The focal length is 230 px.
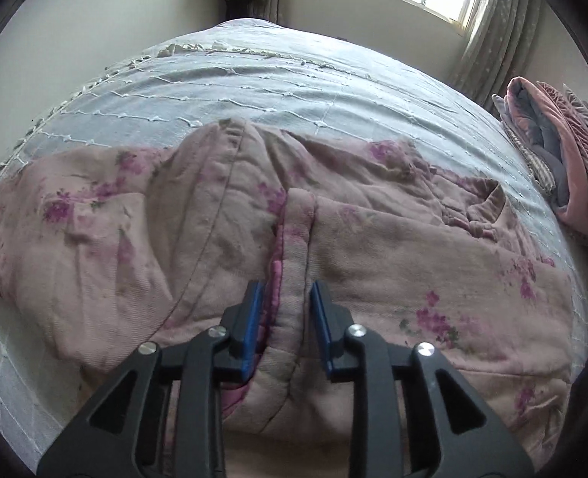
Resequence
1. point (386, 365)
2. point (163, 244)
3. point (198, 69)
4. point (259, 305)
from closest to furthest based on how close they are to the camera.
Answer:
point (386, 365), point (259, 305), point (163, 244), point (198, 69)

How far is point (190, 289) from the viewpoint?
0.109 metres

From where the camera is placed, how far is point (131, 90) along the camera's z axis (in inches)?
10.77

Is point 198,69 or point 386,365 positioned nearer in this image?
point 386,365

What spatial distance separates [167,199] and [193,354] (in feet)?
0.350

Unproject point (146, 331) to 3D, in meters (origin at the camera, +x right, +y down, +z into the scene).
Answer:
(-0.074, 0.048, 0.093)

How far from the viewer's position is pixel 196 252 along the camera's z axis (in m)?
0.117

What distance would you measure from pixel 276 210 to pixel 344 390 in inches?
4.24

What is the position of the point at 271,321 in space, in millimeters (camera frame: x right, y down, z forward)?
(-10, 38, 102)

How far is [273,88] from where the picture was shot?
311 millimetres

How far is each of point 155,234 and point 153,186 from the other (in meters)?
0.040

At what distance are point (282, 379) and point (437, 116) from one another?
0.572 metres

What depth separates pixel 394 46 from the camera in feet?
4.186

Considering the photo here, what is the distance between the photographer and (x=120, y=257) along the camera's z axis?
106 millimetres

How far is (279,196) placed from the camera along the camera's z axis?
0.147m

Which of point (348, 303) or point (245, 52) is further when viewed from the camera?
point (245, 52)

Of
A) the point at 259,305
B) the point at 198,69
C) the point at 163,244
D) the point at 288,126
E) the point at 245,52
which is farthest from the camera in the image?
the point at 245,52

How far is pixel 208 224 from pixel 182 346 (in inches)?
2.86

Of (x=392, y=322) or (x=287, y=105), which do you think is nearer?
(x=392, y=322)

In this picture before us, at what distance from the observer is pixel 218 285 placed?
0.371 feet

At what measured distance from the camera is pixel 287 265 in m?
0.116

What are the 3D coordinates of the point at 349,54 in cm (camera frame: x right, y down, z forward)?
(19.7, -62.9, 59.2)
